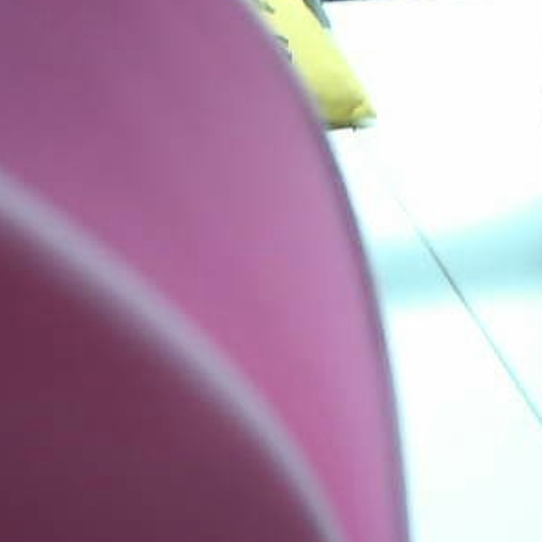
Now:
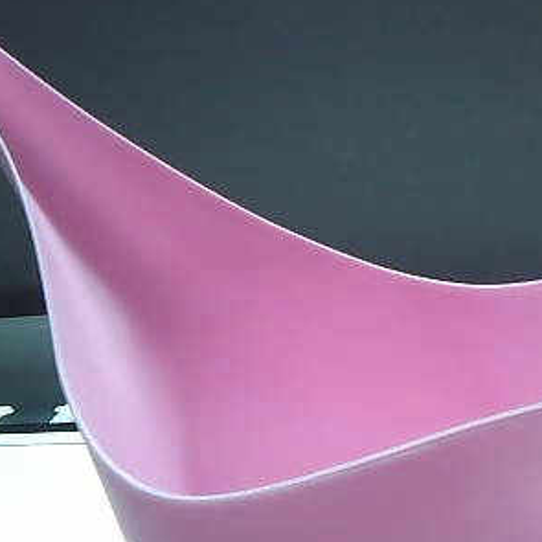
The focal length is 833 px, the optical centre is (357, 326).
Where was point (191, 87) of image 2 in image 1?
out of view
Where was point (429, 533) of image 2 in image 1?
out of view
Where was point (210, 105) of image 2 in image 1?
out of view
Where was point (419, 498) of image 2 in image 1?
out of view
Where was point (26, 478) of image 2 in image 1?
out of view
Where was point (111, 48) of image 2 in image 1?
out of view
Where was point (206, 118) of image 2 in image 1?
out of view
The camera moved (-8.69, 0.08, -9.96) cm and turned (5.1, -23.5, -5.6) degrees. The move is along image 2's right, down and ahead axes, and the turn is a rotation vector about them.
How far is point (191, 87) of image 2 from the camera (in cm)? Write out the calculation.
Same point in image 1: out of view, so can't triangulate
Estimated depth ≈ 62.7 cm
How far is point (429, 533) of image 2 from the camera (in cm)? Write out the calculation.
Same point in image 1: out of view, so can't triangulate
Estimated depth ≈ 15.8 cm
